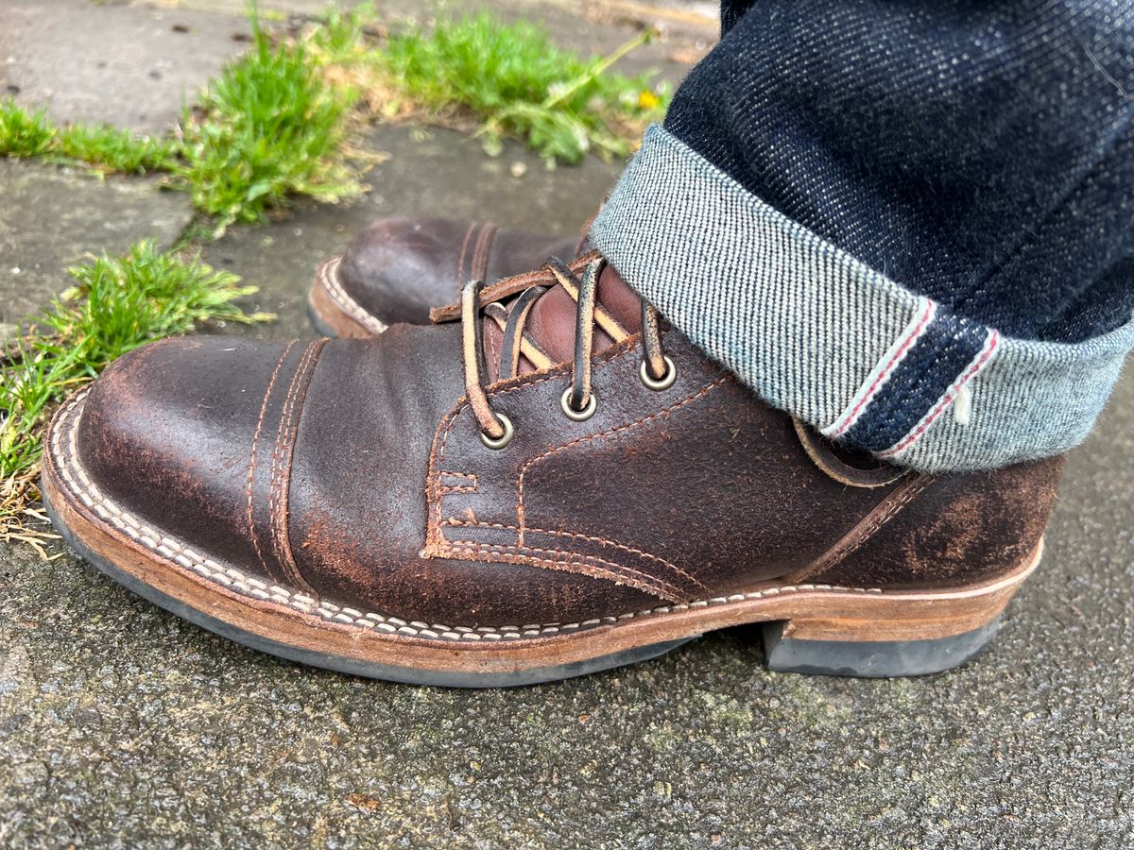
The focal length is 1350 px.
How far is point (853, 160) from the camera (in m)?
0.357
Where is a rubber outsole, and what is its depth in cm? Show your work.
Position in the image: (342, 661)
Endpoints: (57, 529), (692, 638)
Apparent size = sqrt((692 - 57)^2 + (638 - 529)^2) = 644 px
Real size: about 19.3 cm
Distance = focal length * real size / apparent size = 1350 * 19.3 / 644 = 40.5 cm
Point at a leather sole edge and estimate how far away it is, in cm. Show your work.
Position in the image: (506, 652)
Endpoints: (70, 543), (982, 624)
Apparent size = sqrt((982 - 70)^2 + (624 - 543)^2) = 916 px
Real size: about 27.7 cm
Distance = focal length * real size / apparent size = 1350 * 27.7 / 916 = 40.8 cm
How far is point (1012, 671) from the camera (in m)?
0.454
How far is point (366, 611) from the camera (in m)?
0.402
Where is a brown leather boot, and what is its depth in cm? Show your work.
Position in the image: (520, 500)
Endpoints: (50, 459), (1037, 548)
Apparent size = sqrt((1037 - 50)^2 + (548 - 459)^2) = 991 px
Real size: about 29.3 cm
Distance = focal length * real size / apparent size = 1350 * 29.3 / 991 = 39.9 cm
